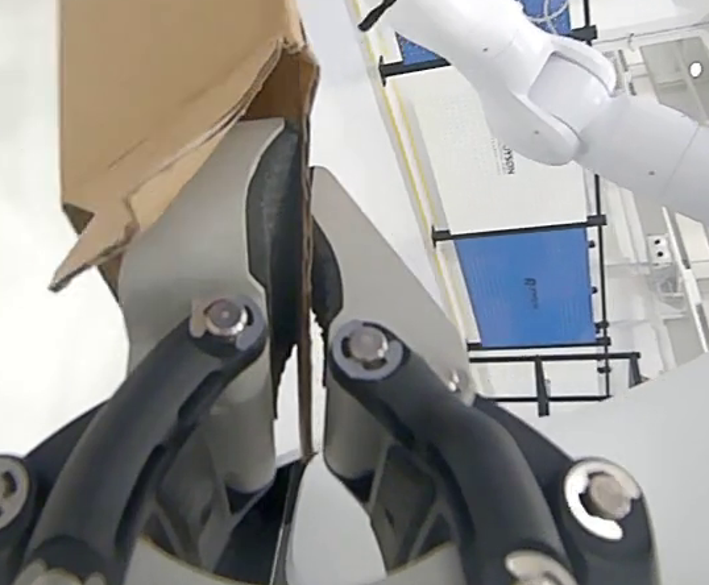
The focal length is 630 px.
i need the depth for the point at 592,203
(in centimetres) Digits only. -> 409.6
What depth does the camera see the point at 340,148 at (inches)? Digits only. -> 109.1
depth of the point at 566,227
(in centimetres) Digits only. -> 411.4
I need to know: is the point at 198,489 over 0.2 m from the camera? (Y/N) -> N
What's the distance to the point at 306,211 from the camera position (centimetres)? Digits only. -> 11.3
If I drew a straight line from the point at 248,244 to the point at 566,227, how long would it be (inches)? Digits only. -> 167.6
